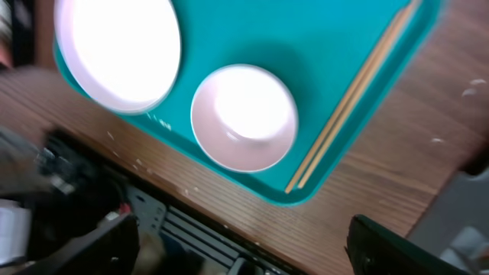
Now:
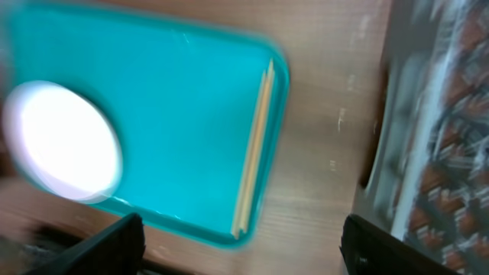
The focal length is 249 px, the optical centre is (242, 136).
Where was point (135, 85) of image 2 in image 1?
out of view
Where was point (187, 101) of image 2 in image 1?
[286, 25]
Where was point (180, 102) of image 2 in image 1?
[277, 24]
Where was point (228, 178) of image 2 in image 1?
[303, 128]
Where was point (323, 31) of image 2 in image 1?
out of view
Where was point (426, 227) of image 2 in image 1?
out of view
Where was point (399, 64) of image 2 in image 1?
out of view
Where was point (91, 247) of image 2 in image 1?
on the gripper
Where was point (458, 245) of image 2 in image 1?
out of view
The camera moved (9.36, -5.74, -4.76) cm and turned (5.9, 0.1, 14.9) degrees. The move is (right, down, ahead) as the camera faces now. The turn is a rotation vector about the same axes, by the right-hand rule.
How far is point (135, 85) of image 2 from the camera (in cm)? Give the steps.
In image 1: out of view, so can't triangulate
Estimated depth ≈ 34.5 cm
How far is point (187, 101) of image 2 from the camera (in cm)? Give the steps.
In image 1: (286, 25)
Lens distortion: small
Without the rotation = (286, 25) rotated by (-5.9, -0.1, -14.9) degrees = (258, 47)
Shift in x = 258 − 187 = 71 px
Pixels from centre = 258 − 242 = 16 px
Depth = (focal length × move right − pixels from centre × move ahead) / shift = (249 × 9.36 − 16 × (-4.76)) / 71 = (2330.64 − (-76.16)) / 71 = 2406.8 / 71 = 33.9 cm
